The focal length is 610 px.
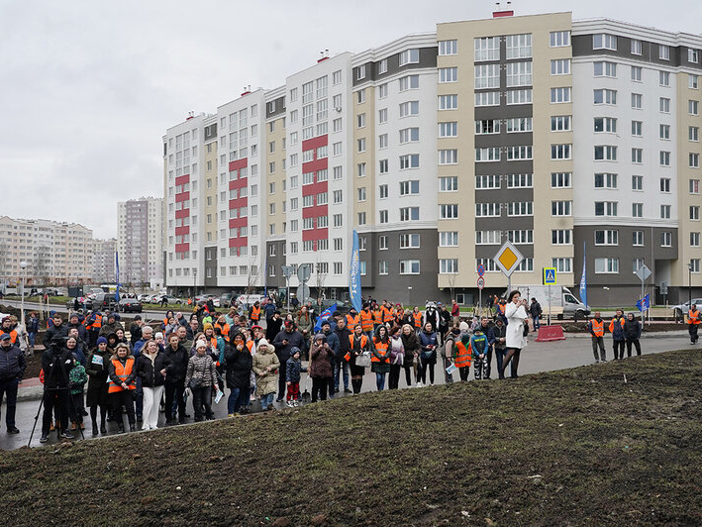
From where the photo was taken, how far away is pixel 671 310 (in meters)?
48.2

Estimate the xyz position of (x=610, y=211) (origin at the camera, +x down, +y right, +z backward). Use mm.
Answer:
(-4784, 23866, -56091)

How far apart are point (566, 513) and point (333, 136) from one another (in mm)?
63637

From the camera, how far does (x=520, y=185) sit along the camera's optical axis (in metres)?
56.1

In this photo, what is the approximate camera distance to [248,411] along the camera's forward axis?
12.3m

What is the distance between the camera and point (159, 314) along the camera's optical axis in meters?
50.4

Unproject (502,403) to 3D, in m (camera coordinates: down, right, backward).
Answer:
(2.39, 2.59, -10.43)

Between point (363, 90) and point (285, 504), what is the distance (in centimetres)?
6140

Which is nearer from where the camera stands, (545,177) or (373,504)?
(373,504)

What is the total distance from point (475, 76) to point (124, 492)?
55971 millimetres

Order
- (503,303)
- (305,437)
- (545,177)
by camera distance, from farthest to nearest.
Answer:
1. (545,177)
2. (503,303)
3. (305,437)

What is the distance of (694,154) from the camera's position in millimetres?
59583

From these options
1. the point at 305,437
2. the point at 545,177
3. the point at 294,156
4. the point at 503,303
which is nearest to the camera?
the point at 305,437

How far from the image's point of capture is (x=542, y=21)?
5537 centimetres

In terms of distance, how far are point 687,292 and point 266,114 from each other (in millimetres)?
52319

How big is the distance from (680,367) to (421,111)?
47.6m

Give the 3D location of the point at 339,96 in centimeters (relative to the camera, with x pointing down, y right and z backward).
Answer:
(-1812, -129, -6632)

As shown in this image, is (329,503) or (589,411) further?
(589,411)

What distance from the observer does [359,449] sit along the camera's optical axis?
7867 millimetres

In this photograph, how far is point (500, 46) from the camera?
56350 millimetres

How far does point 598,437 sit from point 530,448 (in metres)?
1.15

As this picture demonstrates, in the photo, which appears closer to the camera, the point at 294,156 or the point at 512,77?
the point at 512,77

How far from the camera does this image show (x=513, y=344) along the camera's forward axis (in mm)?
12541
